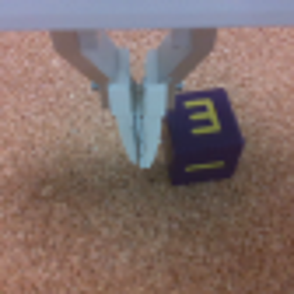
Operator: In this image, is the purple block narrower than 7 centimetres?
A. Yes
B. No
Robot: A
